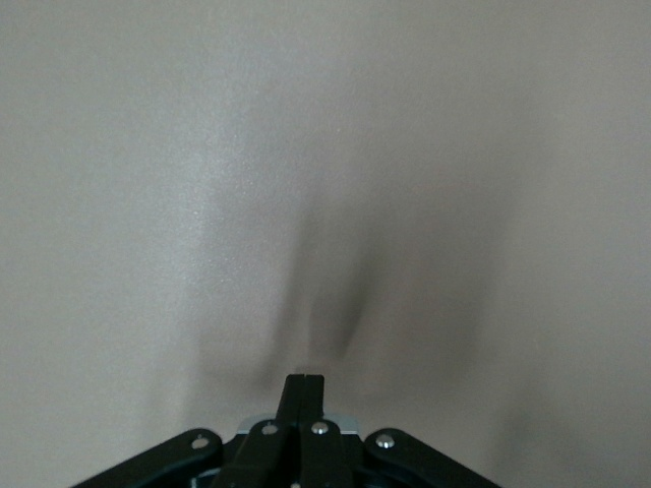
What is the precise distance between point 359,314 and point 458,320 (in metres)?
0.043

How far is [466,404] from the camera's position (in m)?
0.171

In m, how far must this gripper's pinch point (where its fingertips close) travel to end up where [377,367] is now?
0.033

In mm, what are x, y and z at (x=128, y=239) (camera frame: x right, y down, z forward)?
(-80, -4, 157)

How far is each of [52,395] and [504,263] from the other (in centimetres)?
19.4

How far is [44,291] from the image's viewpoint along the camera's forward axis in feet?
0.509

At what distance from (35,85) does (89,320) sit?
0.307 feet

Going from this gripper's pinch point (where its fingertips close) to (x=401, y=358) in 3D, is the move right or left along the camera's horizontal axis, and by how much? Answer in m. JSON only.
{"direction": "right", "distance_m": 0.041}

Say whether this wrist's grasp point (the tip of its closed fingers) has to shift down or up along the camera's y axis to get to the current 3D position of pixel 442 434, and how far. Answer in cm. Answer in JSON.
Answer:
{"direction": "down", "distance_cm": 1.9}

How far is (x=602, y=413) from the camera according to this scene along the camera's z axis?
0.176 metres

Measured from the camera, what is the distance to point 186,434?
11.2cm

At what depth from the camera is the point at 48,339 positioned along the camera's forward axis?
0.513ft

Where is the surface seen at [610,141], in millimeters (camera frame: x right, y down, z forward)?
(122, -46, 169)

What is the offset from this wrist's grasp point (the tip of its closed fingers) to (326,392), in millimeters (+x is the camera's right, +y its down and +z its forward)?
(9, -2, 1)

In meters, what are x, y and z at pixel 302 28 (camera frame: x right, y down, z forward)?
(-0.010, -0.088, 0.157)

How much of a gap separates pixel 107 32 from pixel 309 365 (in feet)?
0.507

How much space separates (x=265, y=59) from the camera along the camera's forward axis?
0.157 metres

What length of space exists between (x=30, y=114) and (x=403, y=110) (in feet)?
0.482

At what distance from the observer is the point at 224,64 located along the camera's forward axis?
15.6cm

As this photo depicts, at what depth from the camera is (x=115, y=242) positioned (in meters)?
0.156

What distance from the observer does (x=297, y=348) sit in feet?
0.534

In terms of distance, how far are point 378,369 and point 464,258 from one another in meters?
0.059
